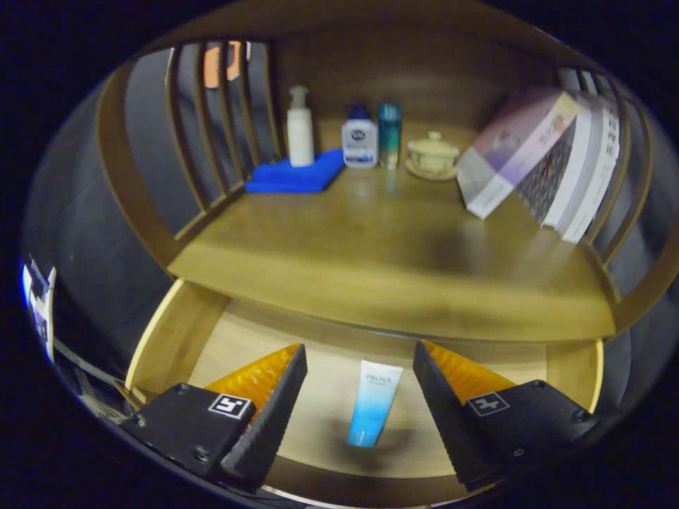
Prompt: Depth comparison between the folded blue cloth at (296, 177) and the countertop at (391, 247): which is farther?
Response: The folded blue cloth.

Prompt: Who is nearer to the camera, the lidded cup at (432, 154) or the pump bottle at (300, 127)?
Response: The lidded cup.

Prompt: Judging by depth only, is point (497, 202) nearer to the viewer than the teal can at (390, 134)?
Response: Yep.

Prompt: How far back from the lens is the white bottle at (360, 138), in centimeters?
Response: Approximately 32.5 cm.

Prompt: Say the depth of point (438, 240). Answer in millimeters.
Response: Approximately 213 mm.

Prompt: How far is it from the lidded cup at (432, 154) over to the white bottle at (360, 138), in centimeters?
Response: Approximately 12.0 cm.

